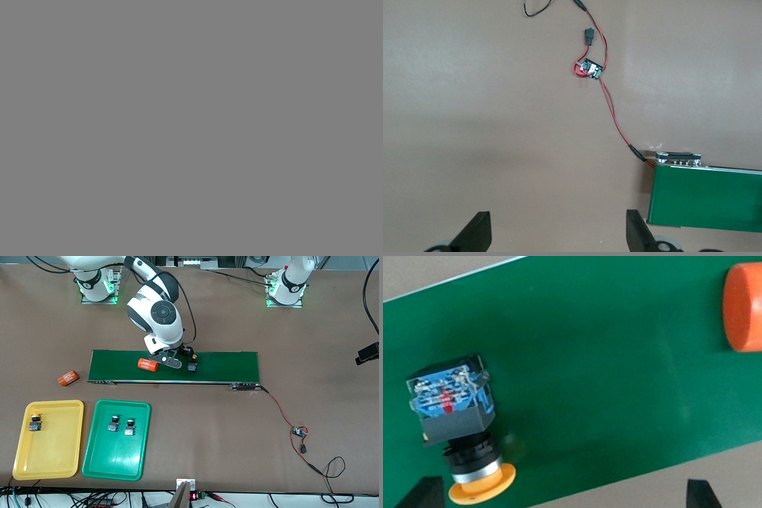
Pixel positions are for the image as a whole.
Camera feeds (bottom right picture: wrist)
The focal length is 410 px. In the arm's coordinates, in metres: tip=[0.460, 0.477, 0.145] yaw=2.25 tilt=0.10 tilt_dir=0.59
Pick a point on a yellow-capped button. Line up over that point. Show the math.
Yellow-capped button: at (455, 425)
Where the gripper would land: (578, 410)
Offset right in the picture ≈ -0.064 m
Offset up in the picture ≈ 0.004 m
Picture right, in the arm's axes = (cos(yaw), sin(yaw)) = (cos(2.25), sin(2.25)) = (-0.628, 0.778)
Picture up, in the arm's axes = (-sin(yaw), cos(yaw)) = (-0.778, -0.628)
Move = offset right × picture right + offset up × picture up = -0.064 × (-0.628, 0.778) + 0.004 × (-0.778, -0.628) = (0.037, -0.052) m
Goal = tip + move = (0.460, 0.477) + (0.037, -0.052) = (0.497, 0.425) m
Distance to move = √(0.037² + (-0.052)²) = 0.064 m
Already lined up (within 0.02 m)? 0.064 ≥ 0.02, so no
